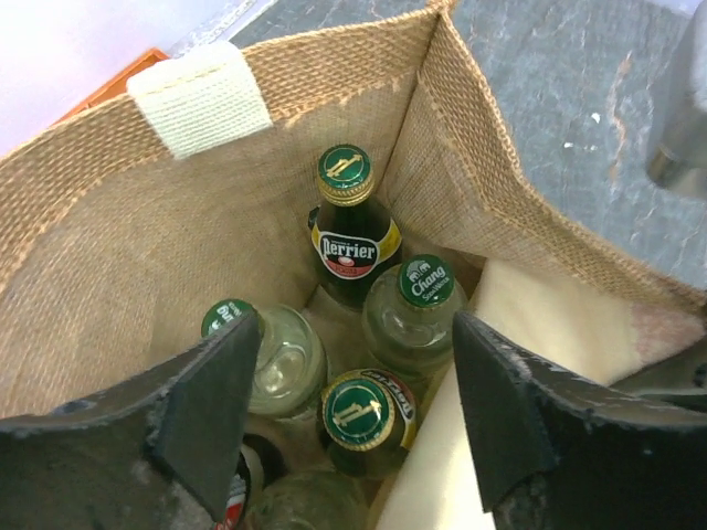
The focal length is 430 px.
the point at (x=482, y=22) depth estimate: 0.481 meters
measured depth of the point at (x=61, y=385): 0.155 meters
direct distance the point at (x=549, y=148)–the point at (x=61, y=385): 0.425 meters
